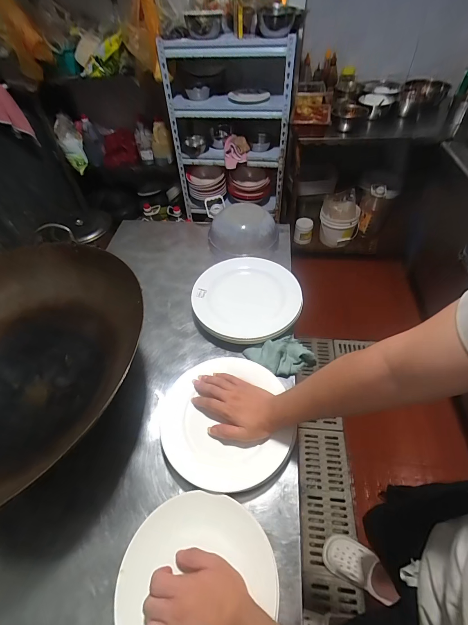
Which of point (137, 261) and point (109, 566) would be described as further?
point (137, 261)

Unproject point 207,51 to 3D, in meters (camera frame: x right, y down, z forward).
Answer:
(-0.122, -1.189, 1.347)

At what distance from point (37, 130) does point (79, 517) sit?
7.048ft

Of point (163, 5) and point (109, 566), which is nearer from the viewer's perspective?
point (109, 566)

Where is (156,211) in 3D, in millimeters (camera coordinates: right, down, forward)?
(-560, -725, 2124)

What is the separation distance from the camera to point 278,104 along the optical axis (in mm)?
1432

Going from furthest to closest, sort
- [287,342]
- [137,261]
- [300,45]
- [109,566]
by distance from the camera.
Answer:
1. [300,45]
2. [137,261]
3. [287,342]
4. [109,566]

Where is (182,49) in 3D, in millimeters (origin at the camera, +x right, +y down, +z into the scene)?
(-236, -1207, 1359)

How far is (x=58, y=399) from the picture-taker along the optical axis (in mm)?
625

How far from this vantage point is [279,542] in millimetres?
471

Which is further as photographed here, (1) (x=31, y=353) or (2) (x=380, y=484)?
(2) (x=380, y=484)

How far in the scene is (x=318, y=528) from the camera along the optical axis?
3.770ft

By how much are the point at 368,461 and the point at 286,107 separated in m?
1.683

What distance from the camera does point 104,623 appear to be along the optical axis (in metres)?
0.420

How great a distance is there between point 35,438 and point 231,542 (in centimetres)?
41.1

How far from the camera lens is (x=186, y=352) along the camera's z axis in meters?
0.711

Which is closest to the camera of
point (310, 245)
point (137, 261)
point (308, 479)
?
point (137, 261)

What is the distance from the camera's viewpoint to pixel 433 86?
5.604 feet

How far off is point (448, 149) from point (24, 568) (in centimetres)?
205.4

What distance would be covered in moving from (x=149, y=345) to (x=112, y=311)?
122 millimetres

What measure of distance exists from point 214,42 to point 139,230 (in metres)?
1.026

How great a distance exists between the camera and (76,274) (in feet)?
2.297

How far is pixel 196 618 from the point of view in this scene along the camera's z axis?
375 mm
